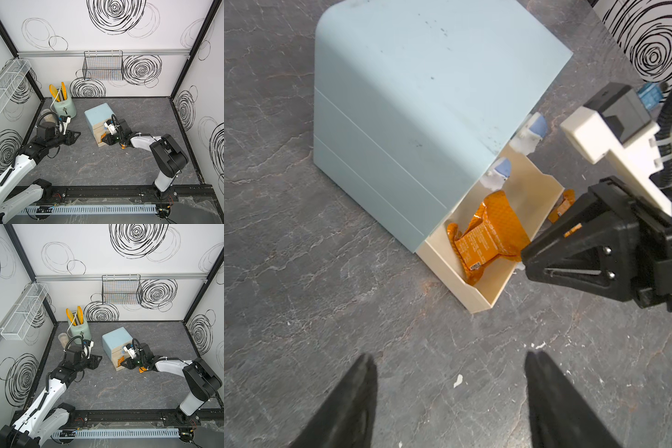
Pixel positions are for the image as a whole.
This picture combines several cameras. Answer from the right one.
can u tell if the orange cookie near <491, 231> is left or right of gripper
right
Along the tool's pointing axis, how far past the tip is the orange cookie near <491, 231>? Round it.
19 cm
